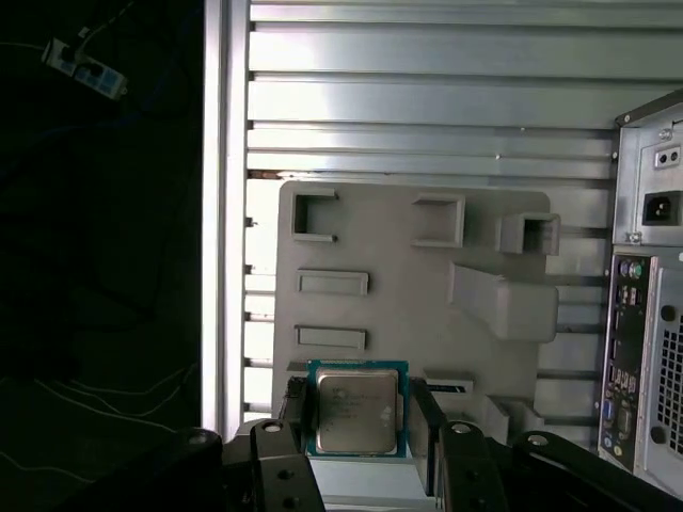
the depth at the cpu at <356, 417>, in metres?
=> roughly 0.154 m
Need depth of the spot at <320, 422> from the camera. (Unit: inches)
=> roughly 6.1 in
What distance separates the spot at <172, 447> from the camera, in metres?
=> roughly 0.096 m
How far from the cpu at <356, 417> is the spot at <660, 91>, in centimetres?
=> roughly 35.9 cm
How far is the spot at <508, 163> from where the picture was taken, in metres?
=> roughly 0.340 m
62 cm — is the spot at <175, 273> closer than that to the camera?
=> no
